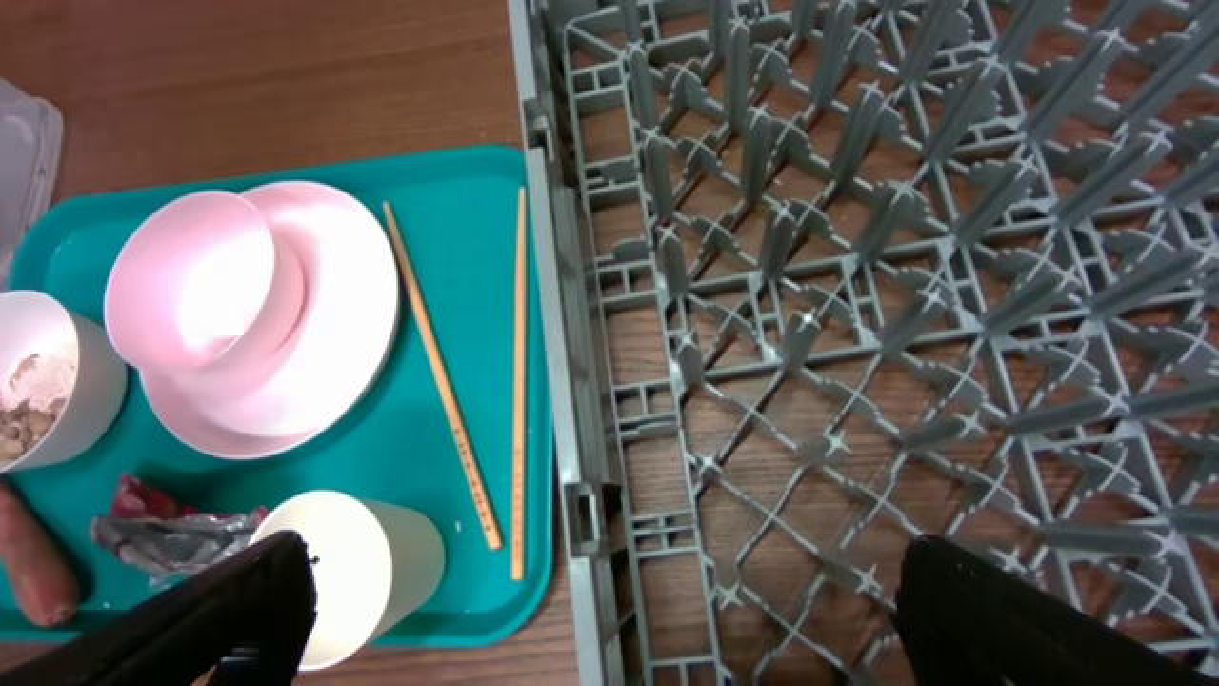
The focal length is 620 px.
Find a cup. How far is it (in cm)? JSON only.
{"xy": [374, 542], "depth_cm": 27.7}
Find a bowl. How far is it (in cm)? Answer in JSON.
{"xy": [61, 364], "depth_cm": 41.5}
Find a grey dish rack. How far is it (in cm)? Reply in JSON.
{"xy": [899, 372], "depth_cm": 33.3}
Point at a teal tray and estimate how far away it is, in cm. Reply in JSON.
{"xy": [383, 458], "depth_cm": 37.7}
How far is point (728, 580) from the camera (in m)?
0.313
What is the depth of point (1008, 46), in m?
0.344
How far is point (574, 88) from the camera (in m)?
0.406
